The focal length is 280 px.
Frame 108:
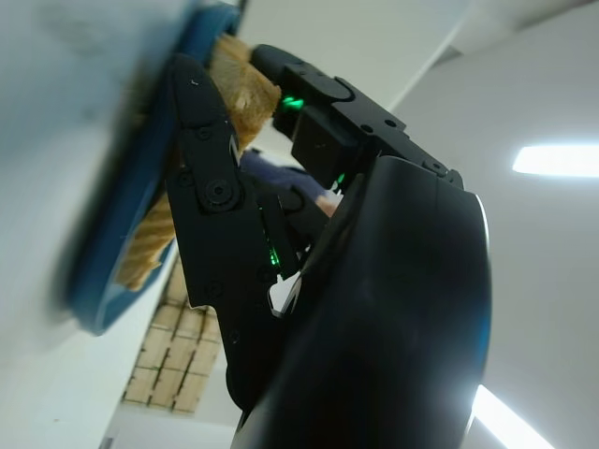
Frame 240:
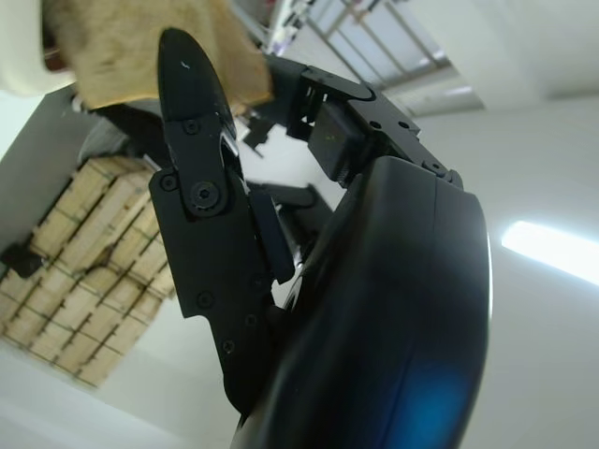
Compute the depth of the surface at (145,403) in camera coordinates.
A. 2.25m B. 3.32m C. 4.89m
B
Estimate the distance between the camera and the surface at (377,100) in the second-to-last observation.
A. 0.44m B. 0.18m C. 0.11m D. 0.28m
D
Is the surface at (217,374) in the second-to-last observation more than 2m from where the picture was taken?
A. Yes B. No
A
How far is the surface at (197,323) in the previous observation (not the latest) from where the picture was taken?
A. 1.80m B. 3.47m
B
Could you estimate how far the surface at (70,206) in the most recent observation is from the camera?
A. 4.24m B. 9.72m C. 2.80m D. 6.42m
C
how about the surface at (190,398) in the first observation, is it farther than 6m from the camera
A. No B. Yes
A
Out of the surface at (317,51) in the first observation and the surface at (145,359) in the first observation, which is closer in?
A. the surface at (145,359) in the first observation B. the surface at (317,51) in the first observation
B
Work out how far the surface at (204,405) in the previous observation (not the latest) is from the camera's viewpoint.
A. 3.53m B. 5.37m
A
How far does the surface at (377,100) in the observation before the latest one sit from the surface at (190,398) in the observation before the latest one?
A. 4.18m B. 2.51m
A
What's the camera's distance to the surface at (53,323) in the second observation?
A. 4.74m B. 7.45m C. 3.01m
C
